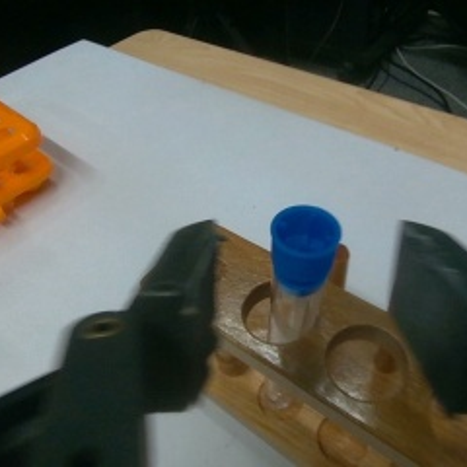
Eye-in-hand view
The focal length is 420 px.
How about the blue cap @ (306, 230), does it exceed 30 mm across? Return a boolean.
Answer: false
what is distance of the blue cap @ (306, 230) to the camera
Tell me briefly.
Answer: The blue cap @ (306, 230) lies at roughly 9.7 cm from the camera.
